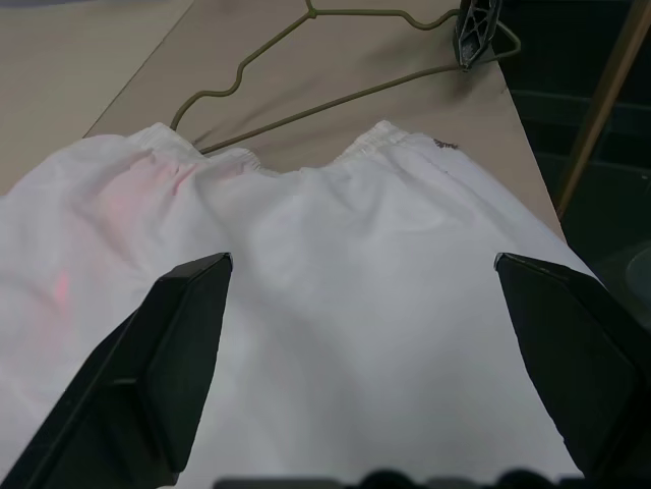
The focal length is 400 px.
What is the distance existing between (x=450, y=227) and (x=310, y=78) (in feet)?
0.735

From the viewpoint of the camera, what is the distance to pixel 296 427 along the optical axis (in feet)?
0.548

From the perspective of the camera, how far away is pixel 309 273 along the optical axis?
0.218 metres

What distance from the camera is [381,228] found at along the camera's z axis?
23.4 cm

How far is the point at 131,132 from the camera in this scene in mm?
362

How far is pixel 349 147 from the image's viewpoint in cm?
29.2

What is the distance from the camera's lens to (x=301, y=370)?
18.4cm

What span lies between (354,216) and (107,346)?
18.7 cm

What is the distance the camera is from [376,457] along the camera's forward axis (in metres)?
0.157

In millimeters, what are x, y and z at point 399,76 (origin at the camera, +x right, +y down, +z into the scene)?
(67, -152, 356)

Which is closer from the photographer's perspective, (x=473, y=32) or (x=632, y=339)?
(x=632, y=339)

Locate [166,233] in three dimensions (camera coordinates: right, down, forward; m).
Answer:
(-0.094, -0.008, 0.238)

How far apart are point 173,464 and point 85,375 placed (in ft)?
0.074

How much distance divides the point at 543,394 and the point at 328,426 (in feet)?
0.340

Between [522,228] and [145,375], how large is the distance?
0.212 m

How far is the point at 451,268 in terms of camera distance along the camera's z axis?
212mm

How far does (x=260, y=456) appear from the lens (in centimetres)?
16.0

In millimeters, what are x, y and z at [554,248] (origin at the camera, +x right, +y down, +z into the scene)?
(121, 1, 207)

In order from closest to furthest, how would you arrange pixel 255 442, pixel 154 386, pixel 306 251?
pixel 154 386 < pixel 255 442 < pixel 306 251

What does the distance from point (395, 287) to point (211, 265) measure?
5.34 inches

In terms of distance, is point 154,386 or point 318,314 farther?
point 318,314

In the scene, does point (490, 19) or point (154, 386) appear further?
point (490, 19)

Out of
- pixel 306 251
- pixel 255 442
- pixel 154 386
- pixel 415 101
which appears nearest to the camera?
pixel 154 386
